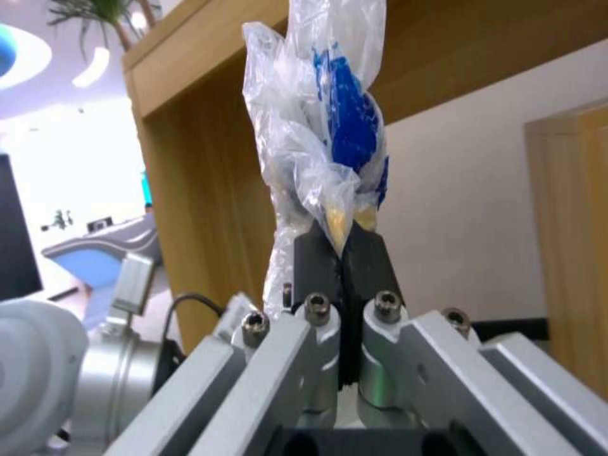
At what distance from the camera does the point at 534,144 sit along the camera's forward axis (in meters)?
0.602

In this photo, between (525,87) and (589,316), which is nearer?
(589,316)

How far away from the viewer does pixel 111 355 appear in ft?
0.765

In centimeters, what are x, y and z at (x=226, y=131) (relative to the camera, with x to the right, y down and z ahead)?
(-20.7, -18.7, 81.3)

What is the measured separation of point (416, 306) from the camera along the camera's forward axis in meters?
1.052

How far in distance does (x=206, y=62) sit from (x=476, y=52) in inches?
19.78

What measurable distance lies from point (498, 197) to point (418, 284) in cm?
31.5

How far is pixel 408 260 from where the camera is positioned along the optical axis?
1.038 meters

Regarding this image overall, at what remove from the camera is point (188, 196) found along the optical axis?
26.76 inches

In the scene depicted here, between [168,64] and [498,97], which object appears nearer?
[168,64]

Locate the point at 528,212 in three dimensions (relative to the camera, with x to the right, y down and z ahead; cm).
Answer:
(62.3, -2.7, 85.0)

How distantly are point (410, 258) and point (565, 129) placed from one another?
2.143ft

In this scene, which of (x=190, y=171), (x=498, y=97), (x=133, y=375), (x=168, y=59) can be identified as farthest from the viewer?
(x=498, y=97)

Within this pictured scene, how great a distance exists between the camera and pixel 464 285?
0.967m

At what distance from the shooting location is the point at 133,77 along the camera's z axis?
23.66 inches

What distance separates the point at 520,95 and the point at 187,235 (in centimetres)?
89.0

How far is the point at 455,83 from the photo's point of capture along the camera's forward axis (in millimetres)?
628

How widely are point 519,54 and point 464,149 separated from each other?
35.4 cm

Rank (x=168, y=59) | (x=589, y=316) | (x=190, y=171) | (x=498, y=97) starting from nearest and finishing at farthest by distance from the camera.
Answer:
(x=589, y=316) → (x=168, y=59) → (x=190, y=171) → (x=498, y=97)

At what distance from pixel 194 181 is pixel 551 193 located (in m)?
0.705

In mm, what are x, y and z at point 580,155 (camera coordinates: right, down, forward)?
(332, -63, 368)

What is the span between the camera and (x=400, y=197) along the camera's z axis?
1014 mm

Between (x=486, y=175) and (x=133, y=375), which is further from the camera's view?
(x=486, y=175)
